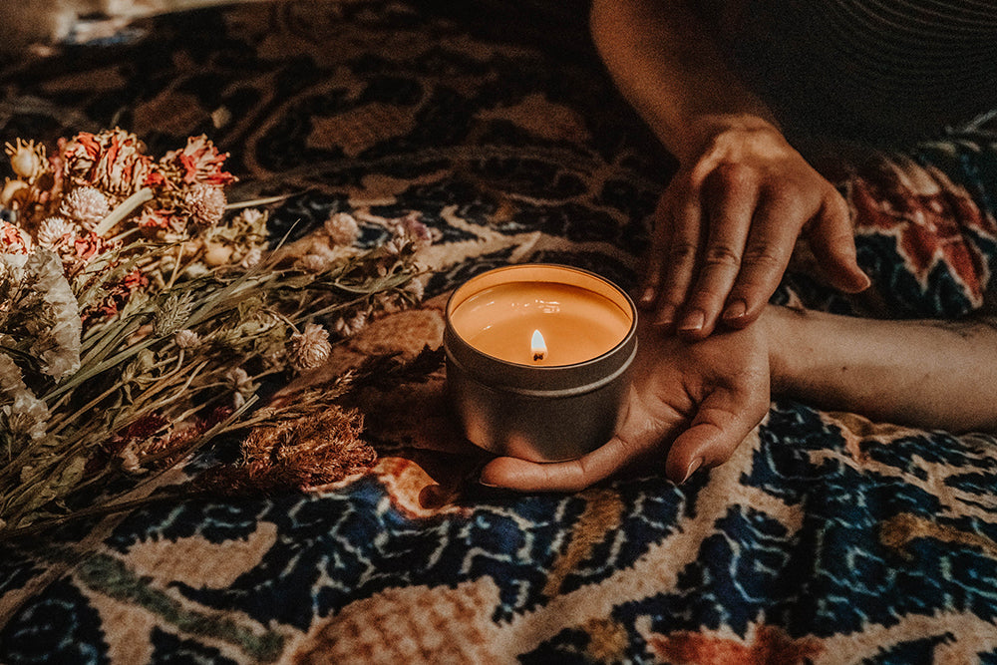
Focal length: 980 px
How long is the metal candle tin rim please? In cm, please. about 7 centimetres
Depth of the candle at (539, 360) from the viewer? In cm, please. about 40 centimetres
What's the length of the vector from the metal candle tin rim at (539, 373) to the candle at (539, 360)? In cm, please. about 3 centimetres
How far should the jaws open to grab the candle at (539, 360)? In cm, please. about 8 centimetres
